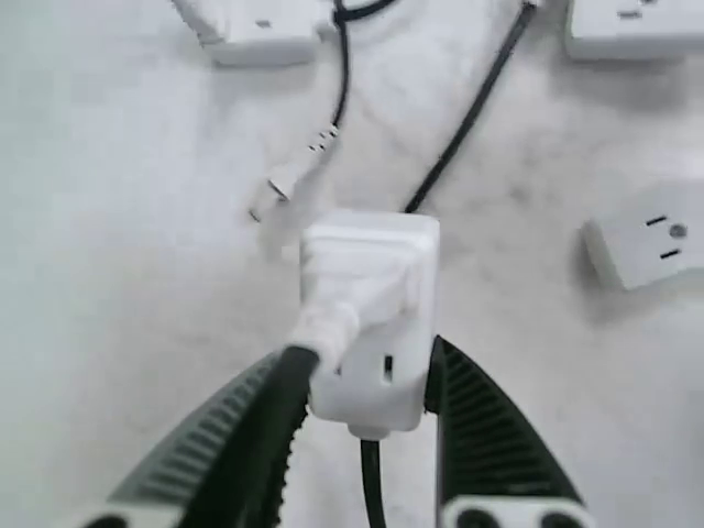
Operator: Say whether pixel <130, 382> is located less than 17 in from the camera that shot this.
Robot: yes
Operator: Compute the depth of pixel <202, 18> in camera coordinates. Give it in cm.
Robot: 19.1 cm from the camera.
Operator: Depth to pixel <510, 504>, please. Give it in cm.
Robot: It's about 8.0 cm away.
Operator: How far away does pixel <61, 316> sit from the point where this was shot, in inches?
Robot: Roughly 10.0 in from the viewpoint.
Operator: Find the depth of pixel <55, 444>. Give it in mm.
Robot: It's roughly 262 mm from the lens.
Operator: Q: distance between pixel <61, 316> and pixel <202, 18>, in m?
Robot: About 0.162 m, straight-line.
